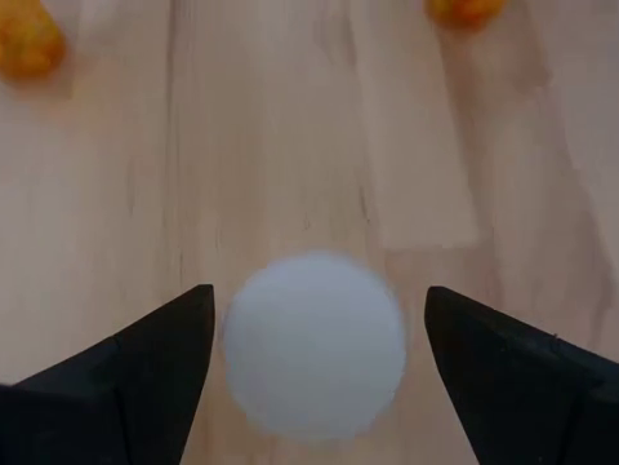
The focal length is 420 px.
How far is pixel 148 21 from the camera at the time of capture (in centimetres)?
21.1

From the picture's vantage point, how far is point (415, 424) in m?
0.156

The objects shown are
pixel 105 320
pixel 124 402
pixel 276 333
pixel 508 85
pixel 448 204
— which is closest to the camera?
pixel 124 402

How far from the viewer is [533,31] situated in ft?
0.708

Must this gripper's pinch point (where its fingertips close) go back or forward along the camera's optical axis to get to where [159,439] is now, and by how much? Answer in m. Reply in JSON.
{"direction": "back", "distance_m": 0.041}

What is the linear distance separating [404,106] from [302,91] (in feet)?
0.160

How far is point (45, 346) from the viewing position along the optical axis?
15.9cm

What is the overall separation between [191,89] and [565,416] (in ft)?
0.627

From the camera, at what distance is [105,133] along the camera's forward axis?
7.45 inches

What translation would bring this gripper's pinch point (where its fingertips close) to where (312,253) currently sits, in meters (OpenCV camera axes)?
(-0.004, -0.011, 0.065)

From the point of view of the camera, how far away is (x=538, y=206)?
7.30 inches

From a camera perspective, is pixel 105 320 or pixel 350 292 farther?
pixel 105 320

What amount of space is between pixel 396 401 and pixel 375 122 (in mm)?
121

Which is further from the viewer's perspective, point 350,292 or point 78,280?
point 78,280

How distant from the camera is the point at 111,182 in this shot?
0.595 feet

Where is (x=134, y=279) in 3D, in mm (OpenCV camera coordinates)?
(-72, 19, 168)

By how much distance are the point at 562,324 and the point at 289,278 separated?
5.03 inches

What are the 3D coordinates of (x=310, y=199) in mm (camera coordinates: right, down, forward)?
(0, -14, 182)

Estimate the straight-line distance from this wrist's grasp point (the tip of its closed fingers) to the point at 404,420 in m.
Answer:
0.075

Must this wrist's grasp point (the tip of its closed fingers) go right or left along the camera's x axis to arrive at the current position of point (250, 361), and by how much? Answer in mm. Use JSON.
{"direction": "left", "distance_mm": 19}

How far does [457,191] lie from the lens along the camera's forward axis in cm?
18.6

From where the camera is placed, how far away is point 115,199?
0.588ft

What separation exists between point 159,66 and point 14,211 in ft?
0.311

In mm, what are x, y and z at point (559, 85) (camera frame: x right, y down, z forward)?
(120, -71, 206)

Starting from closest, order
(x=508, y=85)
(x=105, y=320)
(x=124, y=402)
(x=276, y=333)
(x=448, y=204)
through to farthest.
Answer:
1. (x=124, y=402)
2. (x=276, y=333)
3. (x=105, y=320)
4. (x=448, y=204)
5. (x=508, y=85)

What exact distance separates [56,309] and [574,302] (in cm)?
21.0

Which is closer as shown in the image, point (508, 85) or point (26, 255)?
point (26, 255)
